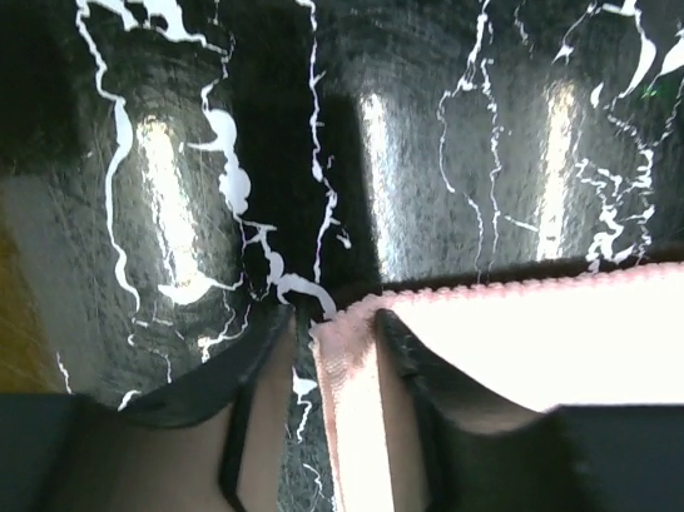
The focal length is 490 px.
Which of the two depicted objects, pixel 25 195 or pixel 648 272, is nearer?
pixel 25 195

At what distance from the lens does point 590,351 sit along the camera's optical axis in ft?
0.535

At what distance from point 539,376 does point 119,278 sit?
0.452 feet

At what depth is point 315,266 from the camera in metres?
0.146

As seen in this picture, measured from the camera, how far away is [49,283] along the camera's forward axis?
0.457 feet

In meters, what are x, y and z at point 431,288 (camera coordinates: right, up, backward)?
(0.028, -0.010, -0.154)

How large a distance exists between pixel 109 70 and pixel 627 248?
0.524 feet

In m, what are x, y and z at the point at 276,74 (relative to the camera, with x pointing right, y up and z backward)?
(-0.017, 0.046, -0.124)

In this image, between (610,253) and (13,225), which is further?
(610,253)

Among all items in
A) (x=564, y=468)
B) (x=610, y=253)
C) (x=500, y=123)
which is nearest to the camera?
(x=564, y=468)

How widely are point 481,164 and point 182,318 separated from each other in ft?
0.328

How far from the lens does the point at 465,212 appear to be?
14.5cm

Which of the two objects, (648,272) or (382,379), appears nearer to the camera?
(382,379)

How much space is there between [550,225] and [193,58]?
11.3 cm

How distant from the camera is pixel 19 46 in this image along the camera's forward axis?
11.5 centimetres

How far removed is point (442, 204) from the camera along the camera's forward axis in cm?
14.3

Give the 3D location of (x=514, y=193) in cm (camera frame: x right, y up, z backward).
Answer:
(5.1, 1.9, -14.5)

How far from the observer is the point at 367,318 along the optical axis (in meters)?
0.152

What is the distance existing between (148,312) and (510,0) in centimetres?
13.2

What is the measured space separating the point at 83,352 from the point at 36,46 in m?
0.087

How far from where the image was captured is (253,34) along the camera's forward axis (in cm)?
12.0

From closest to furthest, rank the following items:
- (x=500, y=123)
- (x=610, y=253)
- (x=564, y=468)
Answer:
(x=564, y=468)
(x=500, y=123)
(x=610, y=253)

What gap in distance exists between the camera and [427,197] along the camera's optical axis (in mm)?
142
